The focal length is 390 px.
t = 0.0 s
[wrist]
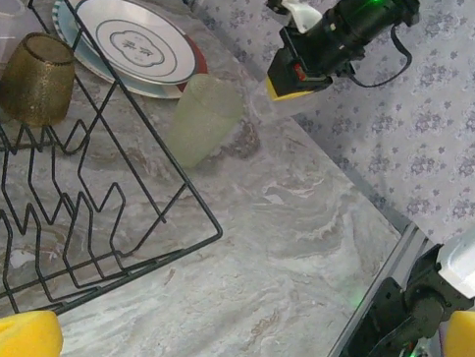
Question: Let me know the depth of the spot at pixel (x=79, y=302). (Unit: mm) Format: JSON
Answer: {"answer_mm": 256}

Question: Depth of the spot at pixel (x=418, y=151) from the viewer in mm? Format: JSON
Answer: {"answer_mm": 754}

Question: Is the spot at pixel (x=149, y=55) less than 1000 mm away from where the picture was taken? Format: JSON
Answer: {"answer": true}

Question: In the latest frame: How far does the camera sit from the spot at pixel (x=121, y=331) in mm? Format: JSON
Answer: {"answer_mm": 368}

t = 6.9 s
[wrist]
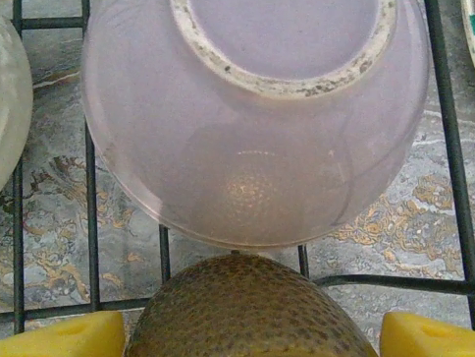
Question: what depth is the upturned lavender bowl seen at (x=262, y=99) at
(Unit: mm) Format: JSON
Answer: {"answer_mm": 82}

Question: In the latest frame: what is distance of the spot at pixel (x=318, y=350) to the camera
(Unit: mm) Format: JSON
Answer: {"answer_mm": 71}

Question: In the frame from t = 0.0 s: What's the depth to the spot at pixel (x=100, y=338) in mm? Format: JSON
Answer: {"answer_mm": 355}

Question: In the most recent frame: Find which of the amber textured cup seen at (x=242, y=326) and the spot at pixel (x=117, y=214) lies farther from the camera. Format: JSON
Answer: {"answer": "spot at pixel (x=117, y=214)"}

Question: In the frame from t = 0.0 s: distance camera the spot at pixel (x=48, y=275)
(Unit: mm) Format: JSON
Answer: {"answer_mm": 368}

